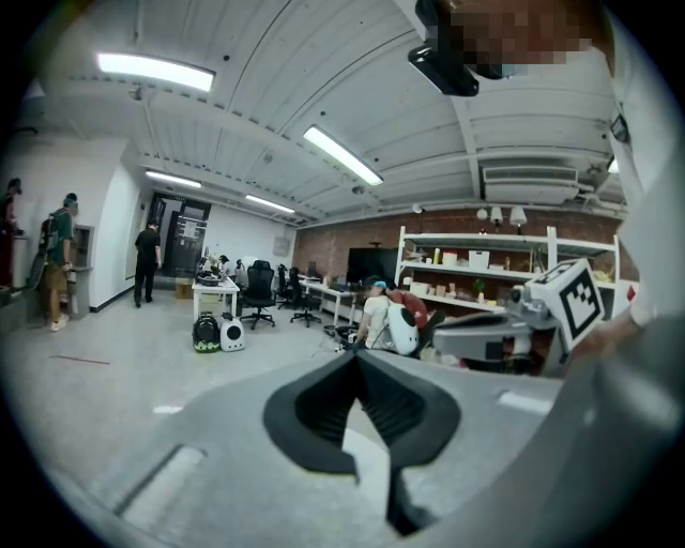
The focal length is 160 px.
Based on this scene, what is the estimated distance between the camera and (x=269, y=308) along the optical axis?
3585 mm

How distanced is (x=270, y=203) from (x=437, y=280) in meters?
3.672

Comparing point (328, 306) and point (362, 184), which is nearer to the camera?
point (362, 184)

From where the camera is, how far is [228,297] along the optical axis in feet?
11.352

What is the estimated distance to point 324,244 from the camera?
4478 mm

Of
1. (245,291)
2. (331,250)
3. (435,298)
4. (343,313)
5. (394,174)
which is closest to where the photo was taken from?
(435,298)

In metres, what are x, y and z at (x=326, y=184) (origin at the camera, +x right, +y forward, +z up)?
(-0.410, 2.985, 1.740)

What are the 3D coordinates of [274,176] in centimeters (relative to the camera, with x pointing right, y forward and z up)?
(-142.4, 273.5, 187.1)

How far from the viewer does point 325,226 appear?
457.1 cm

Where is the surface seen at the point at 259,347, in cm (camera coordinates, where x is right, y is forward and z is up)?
(-116.7, 188.1, -100.5)

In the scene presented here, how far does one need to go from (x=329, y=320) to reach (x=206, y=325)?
93.61 inches

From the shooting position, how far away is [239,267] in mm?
3708

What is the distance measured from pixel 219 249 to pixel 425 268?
5113 mm

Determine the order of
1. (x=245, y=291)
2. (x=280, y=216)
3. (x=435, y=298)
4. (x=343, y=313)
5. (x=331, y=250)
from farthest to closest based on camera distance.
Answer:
(x=280, y=216) → (x=331, y=250) → (x=343, y=313) → (x=245, y=291) → (x=435, y=298)

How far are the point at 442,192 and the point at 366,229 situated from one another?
172.6cm

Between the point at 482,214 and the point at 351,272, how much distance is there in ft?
7.743

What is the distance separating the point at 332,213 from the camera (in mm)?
4502

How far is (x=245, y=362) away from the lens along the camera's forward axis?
1495mm

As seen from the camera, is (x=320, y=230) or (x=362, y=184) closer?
(x=362, y=184)

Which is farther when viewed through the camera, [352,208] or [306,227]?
[306,227]

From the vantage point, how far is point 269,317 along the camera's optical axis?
2.889 m

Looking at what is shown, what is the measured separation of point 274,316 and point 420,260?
2941mm

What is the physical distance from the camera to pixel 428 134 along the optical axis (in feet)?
4.509
